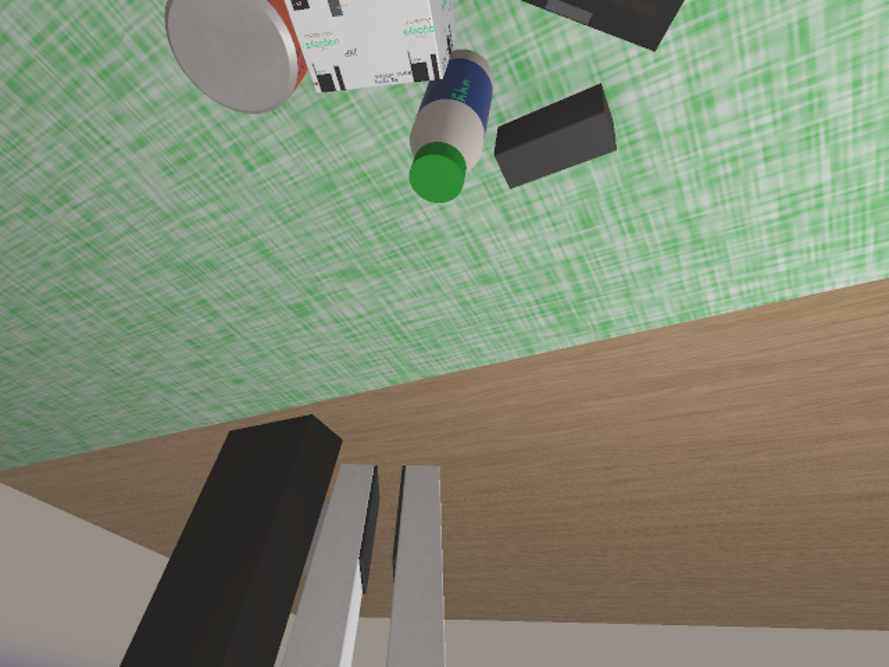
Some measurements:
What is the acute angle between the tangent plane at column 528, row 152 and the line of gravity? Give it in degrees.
89 deg.
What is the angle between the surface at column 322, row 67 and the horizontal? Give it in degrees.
0 deg.
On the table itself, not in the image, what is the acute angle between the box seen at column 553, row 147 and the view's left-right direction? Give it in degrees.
28 deg.
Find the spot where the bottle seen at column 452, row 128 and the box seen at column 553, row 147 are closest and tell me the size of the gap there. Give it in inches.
0.7 in.
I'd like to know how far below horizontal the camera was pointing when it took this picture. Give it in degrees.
40 deg.
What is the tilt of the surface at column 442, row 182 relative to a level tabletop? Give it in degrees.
0 deg.
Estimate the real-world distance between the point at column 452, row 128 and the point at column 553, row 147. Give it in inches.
3.5 in.
